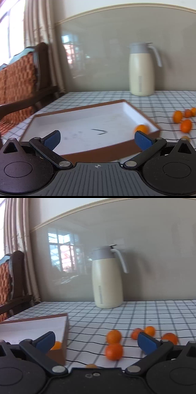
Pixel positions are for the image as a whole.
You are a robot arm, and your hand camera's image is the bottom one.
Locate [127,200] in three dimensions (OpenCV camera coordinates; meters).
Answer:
(0.158, -0.513, 0.531)

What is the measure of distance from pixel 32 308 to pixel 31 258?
37.4cm

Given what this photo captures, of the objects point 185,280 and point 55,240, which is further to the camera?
point 55,240

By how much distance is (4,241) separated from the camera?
2.667 ft

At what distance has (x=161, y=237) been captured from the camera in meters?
0.525

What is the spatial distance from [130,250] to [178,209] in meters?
0.367

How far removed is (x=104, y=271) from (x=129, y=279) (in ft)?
0.556

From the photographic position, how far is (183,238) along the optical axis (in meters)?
0.480

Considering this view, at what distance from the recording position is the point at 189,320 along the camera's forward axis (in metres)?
0.342

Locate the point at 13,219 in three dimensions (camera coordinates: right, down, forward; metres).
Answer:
(-0.685, -0.639, 0.731)

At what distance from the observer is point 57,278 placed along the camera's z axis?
2.642ft

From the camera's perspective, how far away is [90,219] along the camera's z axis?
0.632 meters

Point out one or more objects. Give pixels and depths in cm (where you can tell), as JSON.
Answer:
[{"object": "box", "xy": [65, 340]}, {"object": "boxed fruit", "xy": [56, 345]}, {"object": "cream thermos jug", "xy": [107, 280], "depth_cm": 53.9}]

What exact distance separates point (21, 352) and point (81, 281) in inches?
26.96

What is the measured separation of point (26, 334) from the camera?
15.37 inches

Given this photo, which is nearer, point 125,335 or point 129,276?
point 125,335

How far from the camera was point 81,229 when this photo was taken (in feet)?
2.184

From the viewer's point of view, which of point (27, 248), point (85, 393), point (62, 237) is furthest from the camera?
point (27, 248)
